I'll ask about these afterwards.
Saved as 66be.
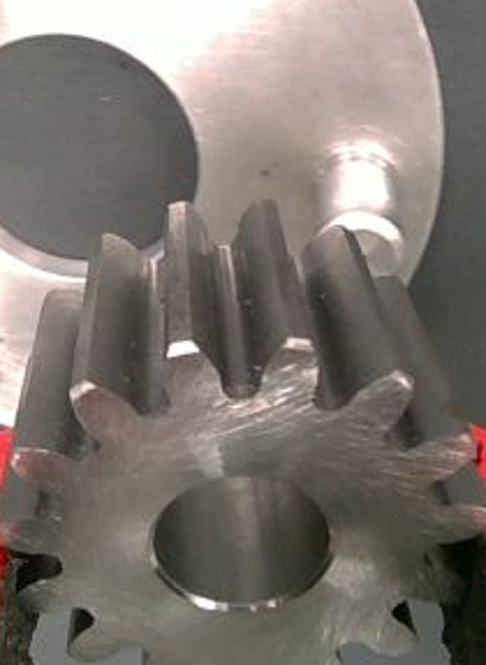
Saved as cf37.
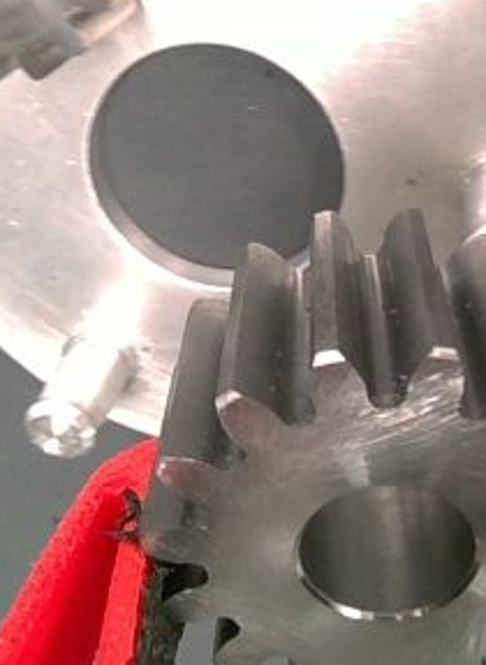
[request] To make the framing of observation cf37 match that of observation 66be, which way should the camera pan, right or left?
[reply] right
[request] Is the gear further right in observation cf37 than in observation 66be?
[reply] yes
